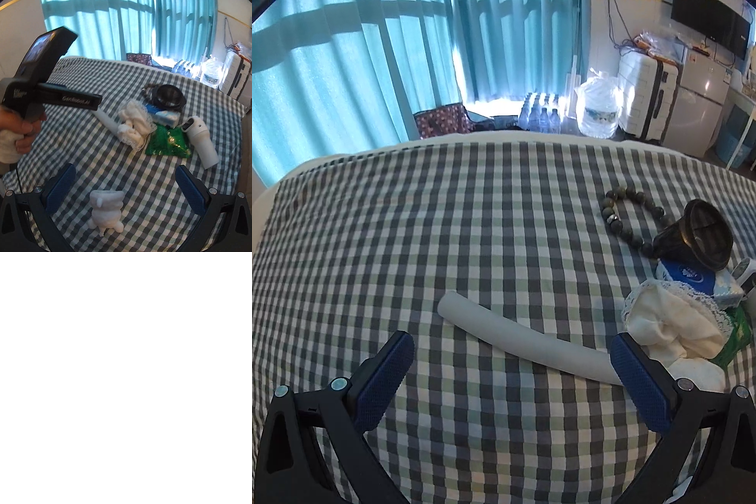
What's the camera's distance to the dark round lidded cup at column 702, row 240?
14.1 cm
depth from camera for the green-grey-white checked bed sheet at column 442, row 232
21.0 cm
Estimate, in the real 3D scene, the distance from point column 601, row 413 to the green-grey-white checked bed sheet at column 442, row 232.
19.4 cm
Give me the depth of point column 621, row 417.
12.0 cm
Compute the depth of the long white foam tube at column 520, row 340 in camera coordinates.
15.4 cm
